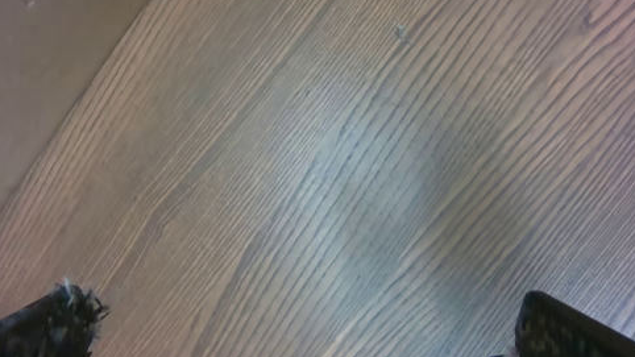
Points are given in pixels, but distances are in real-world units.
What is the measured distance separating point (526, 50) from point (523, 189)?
0.410ft

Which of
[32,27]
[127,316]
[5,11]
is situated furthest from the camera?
[127,316]

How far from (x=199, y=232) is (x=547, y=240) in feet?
1.07

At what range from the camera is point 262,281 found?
16.65 inches

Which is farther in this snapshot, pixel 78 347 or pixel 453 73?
pixel 453 73

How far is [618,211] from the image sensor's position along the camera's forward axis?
36.5 centimetres

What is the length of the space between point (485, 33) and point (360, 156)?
6.35 inches

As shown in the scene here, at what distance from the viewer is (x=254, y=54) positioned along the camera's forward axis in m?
0.43

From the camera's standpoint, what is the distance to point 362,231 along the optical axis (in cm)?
40.6

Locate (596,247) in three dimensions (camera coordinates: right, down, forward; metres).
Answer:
(0.237, 0.058, 0.368)

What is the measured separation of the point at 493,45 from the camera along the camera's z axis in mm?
387

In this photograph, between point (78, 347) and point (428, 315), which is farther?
point (428, 315)

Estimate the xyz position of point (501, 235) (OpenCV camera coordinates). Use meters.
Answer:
(0.162, 0.050, 0.382)

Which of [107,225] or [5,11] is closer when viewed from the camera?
[5,11]

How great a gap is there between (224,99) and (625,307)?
40.6 centimetres

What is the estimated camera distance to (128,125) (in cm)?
45.6

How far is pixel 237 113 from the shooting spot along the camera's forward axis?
0.43 meters

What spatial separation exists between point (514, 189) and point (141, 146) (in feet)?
1.22

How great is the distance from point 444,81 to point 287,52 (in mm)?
155

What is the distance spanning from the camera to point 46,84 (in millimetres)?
427

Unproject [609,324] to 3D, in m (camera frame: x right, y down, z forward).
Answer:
(0.244, 0.122, 0.365)

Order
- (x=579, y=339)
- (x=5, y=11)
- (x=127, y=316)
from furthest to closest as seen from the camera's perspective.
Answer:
1. (x=127, y=316)
2. (x=5, y=11)
3. (x=579, y=339)

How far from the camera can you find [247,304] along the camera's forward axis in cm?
42.5
